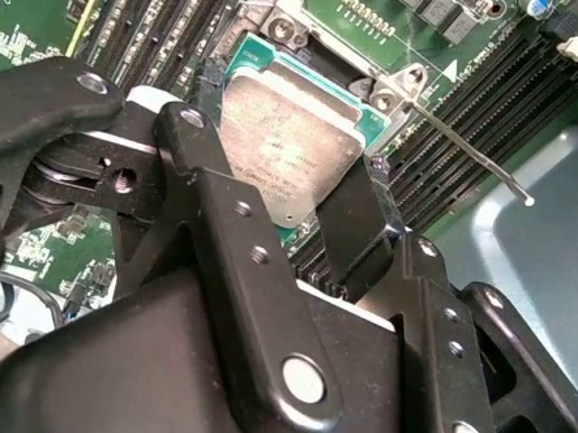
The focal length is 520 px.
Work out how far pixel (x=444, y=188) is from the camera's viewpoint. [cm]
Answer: 22.4 cm
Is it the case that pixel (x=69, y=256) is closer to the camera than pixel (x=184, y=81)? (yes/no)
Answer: no
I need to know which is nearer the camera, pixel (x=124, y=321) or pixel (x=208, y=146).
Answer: pixel (x=124, y=321)
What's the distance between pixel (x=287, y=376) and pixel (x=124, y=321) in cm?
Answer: 2.3 cm
